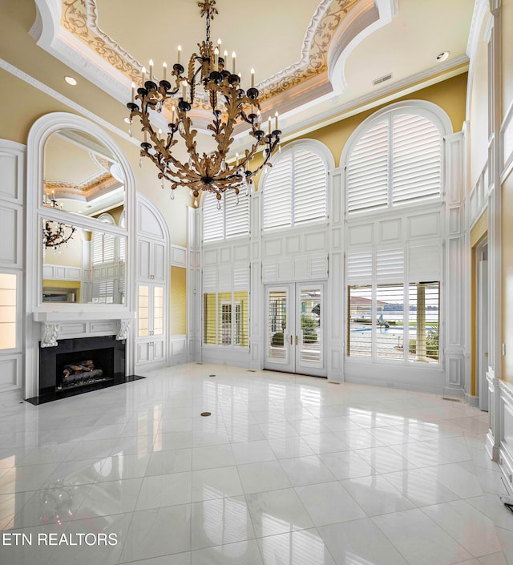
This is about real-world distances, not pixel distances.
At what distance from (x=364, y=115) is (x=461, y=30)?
1935mm

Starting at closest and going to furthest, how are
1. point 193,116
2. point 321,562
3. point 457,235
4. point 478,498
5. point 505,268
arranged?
point 321,562
point 478,498
point 505,268
point 457,235
point 193,116

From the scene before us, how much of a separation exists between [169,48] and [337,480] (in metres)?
6.26

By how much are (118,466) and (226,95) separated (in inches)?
158

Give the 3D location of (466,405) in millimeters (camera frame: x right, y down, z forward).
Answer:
(3208, 1877, 4609)

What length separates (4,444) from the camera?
3.29m

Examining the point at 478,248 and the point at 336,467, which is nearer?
the point at 336,467

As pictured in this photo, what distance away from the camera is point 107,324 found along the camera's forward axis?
614 cm

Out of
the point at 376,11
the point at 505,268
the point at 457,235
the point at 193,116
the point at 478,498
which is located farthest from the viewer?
the point at 193,116

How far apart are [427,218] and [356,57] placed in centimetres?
292

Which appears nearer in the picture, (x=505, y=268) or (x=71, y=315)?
(x=505, y=268)

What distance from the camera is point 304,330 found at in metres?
6.71

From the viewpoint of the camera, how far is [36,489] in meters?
2.48

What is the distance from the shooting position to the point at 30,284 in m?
4.89

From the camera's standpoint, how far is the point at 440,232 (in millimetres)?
5277

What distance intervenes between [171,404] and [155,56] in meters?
5.60

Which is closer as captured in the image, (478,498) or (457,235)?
(478,498)

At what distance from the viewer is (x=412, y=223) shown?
218 inches

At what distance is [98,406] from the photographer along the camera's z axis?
14.9 ft

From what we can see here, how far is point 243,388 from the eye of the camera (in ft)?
18.2

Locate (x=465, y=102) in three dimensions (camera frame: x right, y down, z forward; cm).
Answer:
(358, -308, 516)

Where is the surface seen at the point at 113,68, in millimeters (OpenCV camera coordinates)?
(-2429, -3634, 5113)

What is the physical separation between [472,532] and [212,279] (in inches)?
272
